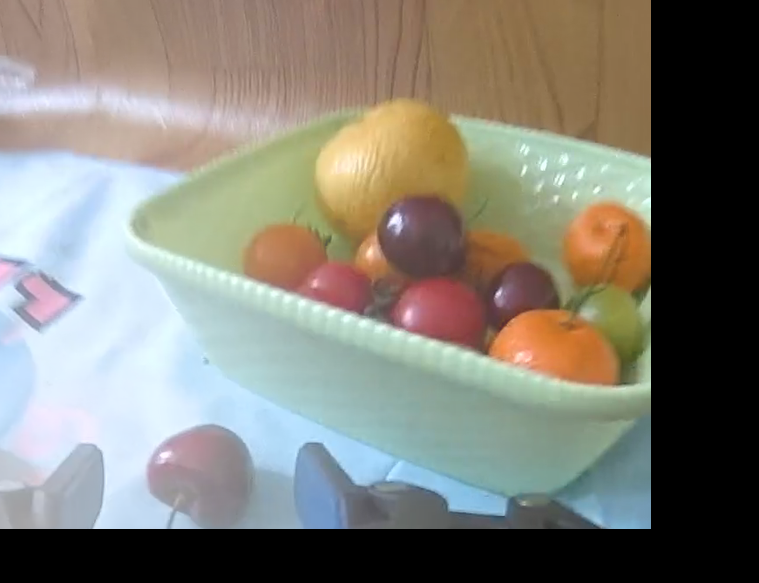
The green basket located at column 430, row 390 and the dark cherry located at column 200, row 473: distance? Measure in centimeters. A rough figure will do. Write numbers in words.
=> Six centimetres.
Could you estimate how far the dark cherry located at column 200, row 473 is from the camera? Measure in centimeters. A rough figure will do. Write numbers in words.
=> Fourteen centimetres.
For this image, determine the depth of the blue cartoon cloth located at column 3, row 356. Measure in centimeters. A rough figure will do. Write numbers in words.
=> Twenty-two centimetres.
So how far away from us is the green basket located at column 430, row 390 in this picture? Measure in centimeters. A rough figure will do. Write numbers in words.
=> Fifteen centimetres.
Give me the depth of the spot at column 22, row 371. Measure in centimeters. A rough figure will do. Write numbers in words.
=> Twenty-two centimetres.
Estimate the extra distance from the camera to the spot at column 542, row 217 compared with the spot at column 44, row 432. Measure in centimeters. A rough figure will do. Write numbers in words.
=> Eight centimetres.
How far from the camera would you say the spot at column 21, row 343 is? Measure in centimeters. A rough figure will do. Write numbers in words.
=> Twenty-three centimetres.
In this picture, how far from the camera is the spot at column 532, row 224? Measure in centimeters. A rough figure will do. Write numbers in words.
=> Twenty-seven centimetres.
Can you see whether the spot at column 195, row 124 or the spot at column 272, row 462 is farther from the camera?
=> The spot at column 195, row 124.
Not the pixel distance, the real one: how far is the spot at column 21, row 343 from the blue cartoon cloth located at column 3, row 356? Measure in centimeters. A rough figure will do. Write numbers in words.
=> One centimetre.
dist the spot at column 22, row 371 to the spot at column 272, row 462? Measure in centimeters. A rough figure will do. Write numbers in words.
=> Ten centimetres.
